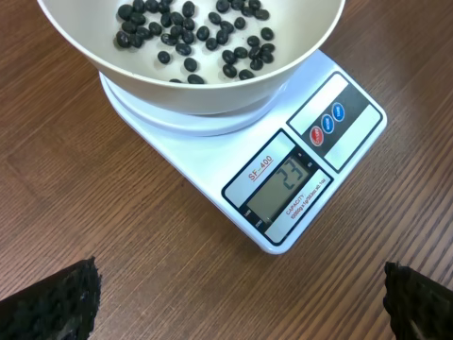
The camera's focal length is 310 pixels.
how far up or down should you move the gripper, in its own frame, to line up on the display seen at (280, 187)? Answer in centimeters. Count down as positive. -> 3.5
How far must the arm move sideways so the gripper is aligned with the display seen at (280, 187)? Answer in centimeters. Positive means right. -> 2.4
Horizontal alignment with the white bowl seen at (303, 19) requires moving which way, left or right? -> right
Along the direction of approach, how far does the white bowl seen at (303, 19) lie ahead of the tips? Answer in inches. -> 6.4
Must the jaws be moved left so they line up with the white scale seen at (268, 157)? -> no
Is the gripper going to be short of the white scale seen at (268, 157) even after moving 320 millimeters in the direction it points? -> no
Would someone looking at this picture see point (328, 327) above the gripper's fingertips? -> no
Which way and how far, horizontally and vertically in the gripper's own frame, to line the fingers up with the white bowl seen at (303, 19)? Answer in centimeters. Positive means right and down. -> (3.8, -7.4)
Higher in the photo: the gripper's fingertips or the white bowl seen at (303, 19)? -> the white bowl seen at (303, 19)
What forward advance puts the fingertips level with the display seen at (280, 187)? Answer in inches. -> 4.8
